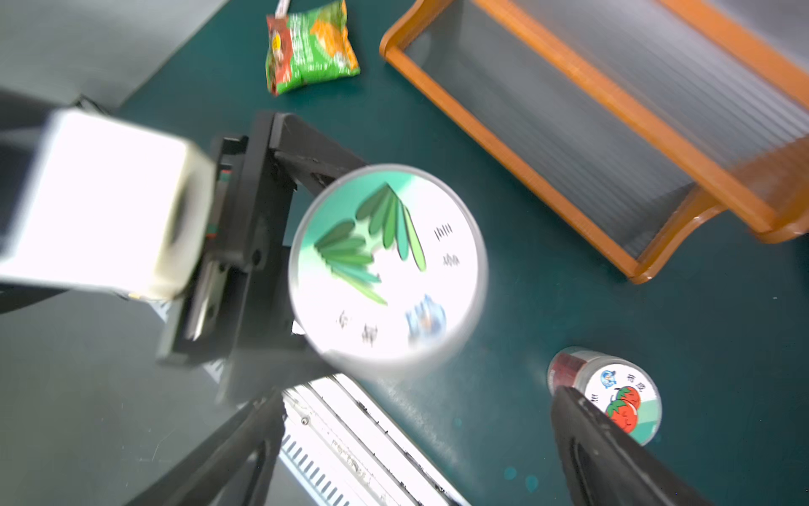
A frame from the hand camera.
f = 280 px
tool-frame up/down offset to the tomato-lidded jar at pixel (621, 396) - down: 17.8cm
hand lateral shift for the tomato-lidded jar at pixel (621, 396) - right: 21.6cm
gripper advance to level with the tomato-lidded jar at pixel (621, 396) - 14.0cm
